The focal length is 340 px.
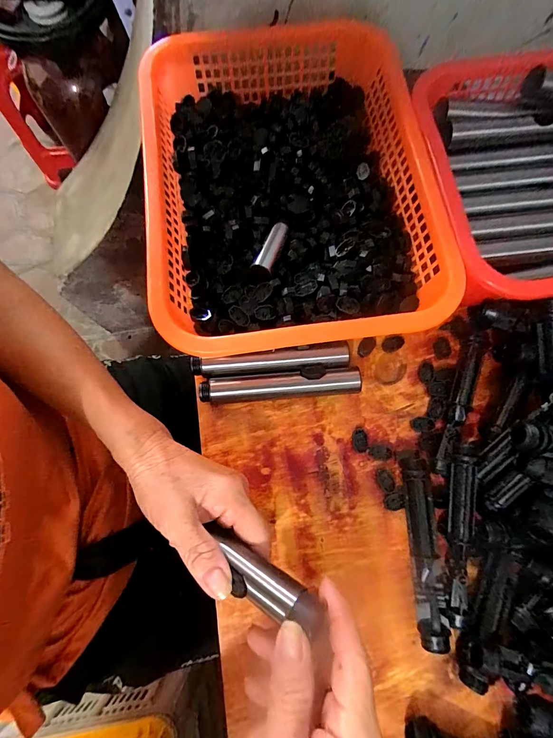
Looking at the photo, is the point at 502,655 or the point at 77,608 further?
the point at 77,608

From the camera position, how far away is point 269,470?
321 mm

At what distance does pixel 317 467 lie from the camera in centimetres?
32.2

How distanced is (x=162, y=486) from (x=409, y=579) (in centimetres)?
22.7

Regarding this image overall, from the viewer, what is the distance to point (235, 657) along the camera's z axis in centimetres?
28.1

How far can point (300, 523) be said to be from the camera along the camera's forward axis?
1.014 feet

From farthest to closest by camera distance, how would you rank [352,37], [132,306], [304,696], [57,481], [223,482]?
1. [132,306]
2. [352,37]
3. [57,481]
4. [223,482]
5. [304,696]

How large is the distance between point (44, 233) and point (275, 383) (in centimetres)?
128.5

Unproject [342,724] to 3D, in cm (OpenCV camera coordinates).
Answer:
(3.2, 17.5, 16.9)

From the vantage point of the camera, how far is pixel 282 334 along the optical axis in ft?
0.861

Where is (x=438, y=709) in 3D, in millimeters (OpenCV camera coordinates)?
(128, 269, 272)

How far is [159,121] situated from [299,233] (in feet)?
0.582

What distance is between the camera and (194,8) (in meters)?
0.375

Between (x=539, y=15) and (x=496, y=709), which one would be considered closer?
(x=496, y=709)

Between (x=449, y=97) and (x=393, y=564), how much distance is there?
438 millimetres

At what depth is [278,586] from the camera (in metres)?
0.219

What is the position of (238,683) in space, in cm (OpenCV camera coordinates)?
(-3.0, 25.2, 27.5)

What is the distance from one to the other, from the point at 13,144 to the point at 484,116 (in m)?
1.510

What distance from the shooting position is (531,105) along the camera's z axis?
0.330m

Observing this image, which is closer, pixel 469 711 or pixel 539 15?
pixel 469 711

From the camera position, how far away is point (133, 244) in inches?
27.28

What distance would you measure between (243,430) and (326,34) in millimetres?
413

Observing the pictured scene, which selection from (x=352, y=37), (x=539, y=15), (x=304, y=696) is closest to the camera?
(x=304, y=696)
